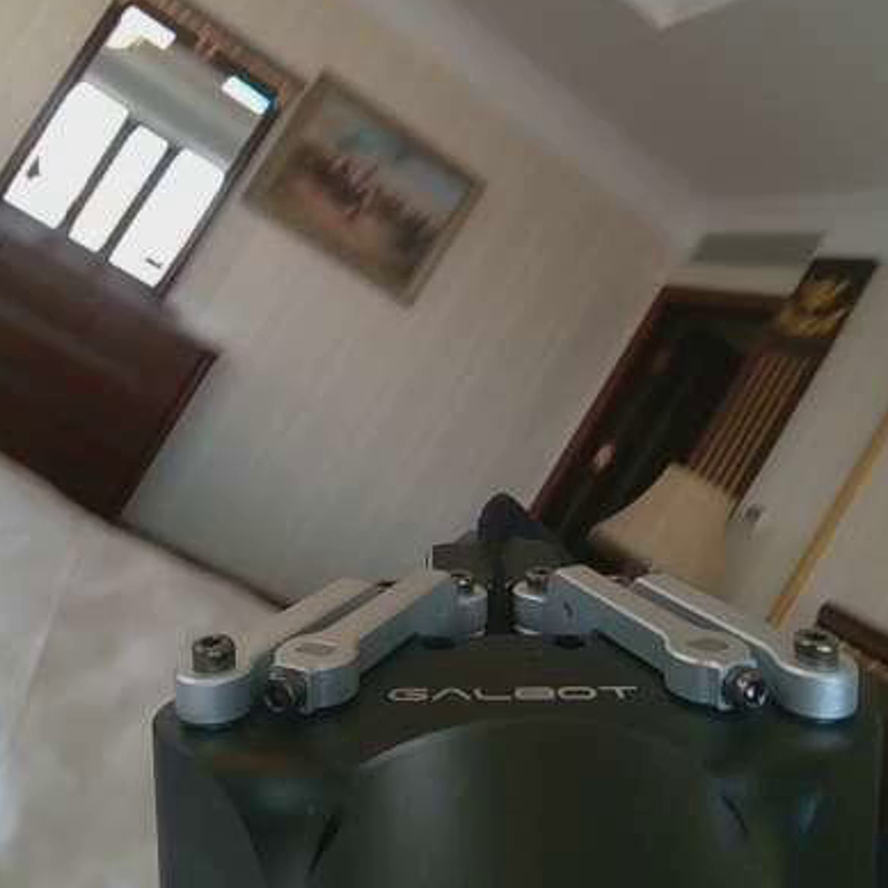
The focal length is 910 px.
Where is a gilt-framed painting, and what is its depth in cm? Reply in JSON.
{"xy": [349, 179], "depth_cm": 350.9}
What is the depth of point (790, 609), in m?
2.485
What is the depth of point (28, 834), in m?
0.723
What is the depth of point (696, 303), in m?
3.665
